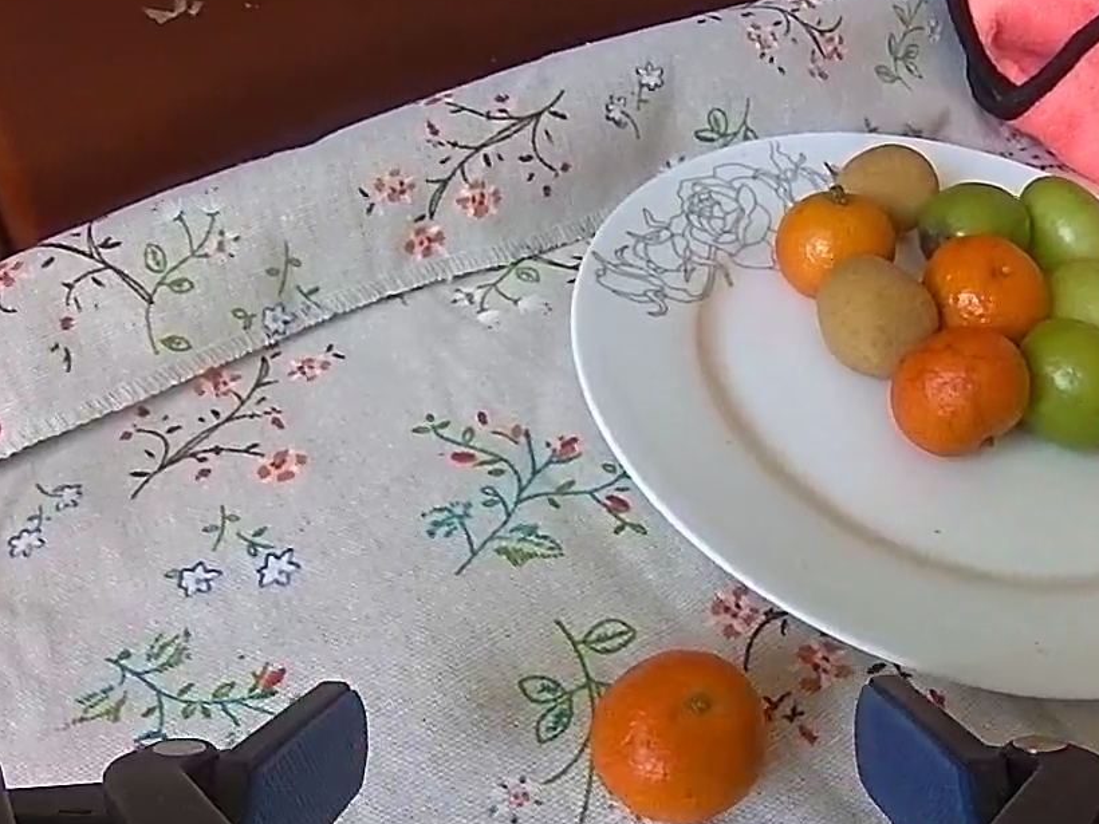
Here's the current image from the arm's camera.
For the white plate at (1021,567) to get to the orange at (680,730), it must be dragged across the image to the left.
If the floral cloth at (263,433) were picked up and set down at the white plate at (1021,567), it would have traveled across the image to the right.
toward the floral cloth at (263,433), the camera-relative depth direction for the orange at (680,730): farther
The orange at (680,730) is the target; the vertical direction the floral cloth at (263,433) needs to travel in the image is down.
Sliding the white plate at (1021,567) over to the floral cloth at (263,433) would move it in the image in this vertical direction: up.
